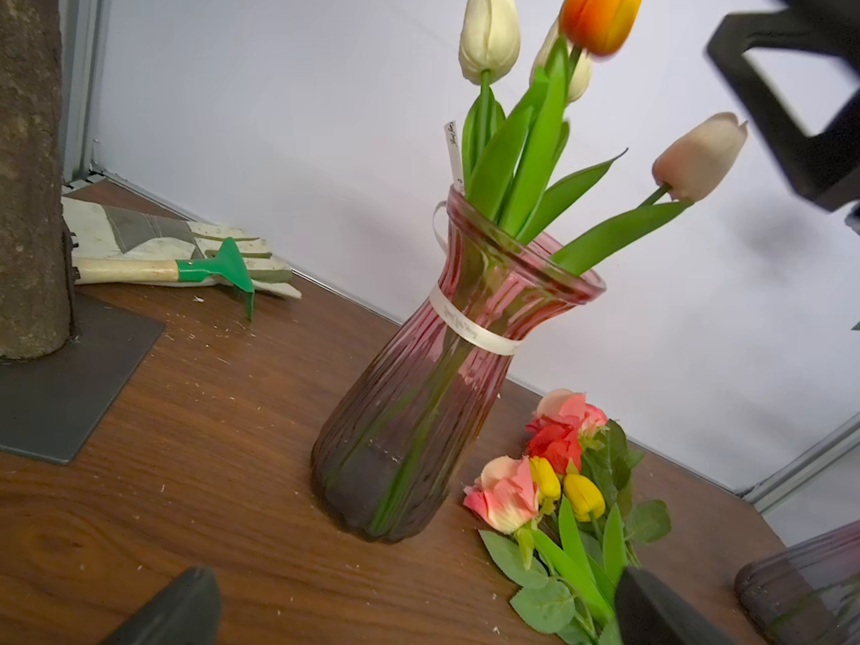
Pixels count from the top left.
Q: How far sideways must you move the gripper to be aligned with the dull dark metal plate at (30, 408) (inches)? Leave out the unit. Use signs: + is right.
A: -8.9
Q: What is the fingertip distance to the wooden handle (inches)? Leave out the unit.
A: 14.4
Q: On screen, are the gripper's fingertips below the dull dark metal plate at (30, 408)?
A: yes
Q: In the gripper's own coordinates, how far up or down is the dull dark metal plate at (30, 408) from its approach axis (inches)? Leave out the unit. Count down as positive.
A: 2.2
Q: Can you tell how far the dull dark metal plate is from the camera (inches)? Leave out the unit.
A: 9.6
